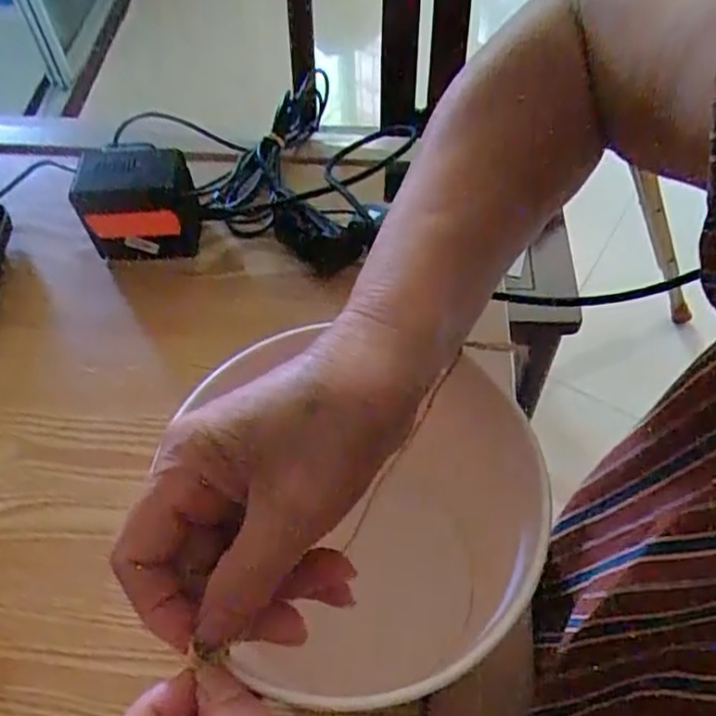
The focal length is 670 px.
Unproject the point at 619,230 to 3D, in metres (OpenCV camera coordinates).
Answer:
(0.551, -0.269, 1.417)

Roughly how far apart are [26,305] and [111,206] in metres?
0.101

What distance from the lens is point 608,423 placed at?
1280 millimetres

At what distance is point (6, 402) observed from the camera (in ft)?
1.515

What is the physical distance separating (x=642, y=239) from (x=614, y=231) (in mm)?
96

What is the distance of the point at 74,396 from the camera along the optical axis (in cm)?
46.5

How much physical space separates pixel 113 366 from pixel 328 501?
29.9 centimetres

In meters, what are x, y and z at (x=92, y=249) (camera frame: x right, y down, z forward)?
(-0.212, -0.086, 0.535)

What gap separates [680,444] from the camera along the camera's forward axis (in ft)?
1.022

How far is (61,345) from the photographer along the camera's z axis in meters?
0.492

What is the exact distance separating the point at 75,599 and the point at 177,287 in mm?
234

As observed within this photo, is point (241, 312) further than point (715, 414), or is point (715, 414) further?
point (241, 312)

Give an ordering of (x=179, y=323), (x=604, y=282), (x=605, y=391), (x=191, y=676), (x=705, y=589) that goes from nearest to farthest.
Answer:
(x=191, y=676) → (x=705, y=589) → (x=179, y=323) → (x=605, y=391) → (x=604, y=282)

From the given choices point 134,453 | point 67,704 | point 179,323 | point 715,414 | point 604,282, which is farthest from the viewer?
point 604,282

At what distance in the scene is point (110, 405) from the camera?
46.0 cm

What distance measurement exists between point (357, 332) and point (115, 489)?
25.3cm

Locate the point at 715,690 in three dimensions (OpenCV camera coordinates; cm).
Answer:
(13.9, 12.9, 26.0)

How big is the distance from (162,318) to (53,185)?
0.156 meters

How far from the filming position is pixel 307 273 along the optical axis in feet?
1.702

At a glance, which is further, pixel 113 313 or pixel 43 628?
pixel 113 313

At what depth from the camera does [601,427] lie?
1301mm

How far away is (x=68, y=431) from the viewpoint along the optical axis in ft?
1.474

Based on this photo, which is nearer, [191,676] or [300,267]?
[191,676]
